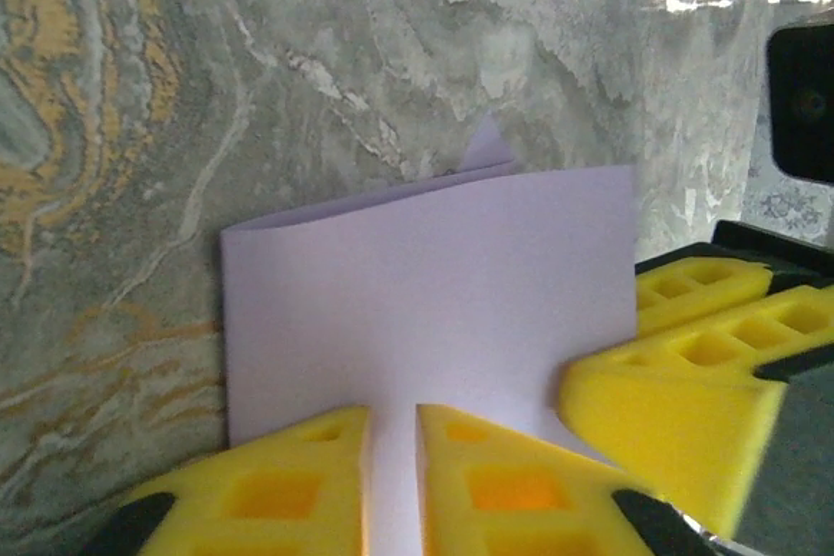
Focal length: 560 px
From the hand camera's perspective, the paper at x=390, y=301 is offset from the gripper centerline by 2.0 cm up.
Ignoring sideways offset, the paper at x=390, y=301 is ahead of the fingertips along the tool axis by 1.0 cm.
